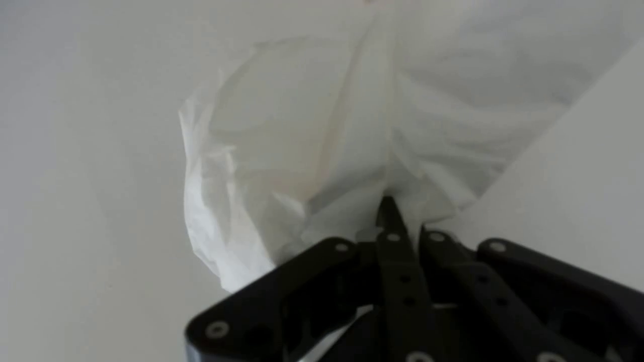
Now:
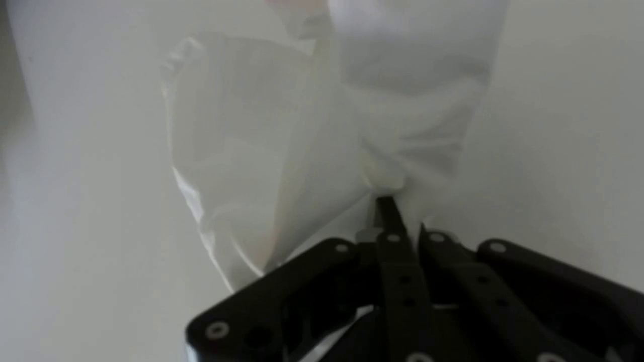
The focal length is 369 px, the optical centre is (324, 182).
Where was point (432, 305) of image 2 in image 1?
on the gripper
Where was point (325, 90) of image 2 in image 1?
[278, 75]
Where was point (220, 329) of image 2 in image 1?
on the gripper
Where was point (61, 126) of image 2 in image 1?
out of view
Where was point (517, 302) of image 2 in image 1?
on the gripper
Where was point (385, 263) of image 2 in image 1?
on the gripper
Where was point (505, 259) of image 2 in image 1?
on the gripper
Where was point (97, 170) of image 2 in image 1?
[29, 211]
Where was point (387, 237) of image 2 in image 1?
on the gripper
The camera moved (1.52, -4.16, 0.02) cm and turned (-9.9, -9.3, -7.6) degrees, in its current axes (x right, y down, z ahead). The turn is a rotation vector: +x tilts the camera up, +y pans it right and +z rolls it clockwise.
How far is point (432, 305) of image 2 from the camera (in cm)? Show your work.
In image 1: it moves with the camera, so can't triangulate
Estimated depth ≈ 8.7 cm
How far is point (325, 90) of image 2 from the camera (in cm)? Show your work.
In image 1: (278, 75)
Lens distortion: small
Without the rotation = (278, 75) rotated by (9.9, 9.3, 7.6) degrees = (357, 1)
Shift in y = 1 - 90 = -89 px
Pixels from centre = 1 - 182 = -181 px
Depth = (focal length * move down - pixels from centre * move ahead) / shift = (369 * (-4.16) - (-181) * 0.02) / (-89) = (-1535.04 - (-3.62)) / (-89) = -1531.42 / (-89) = 17.2 cm
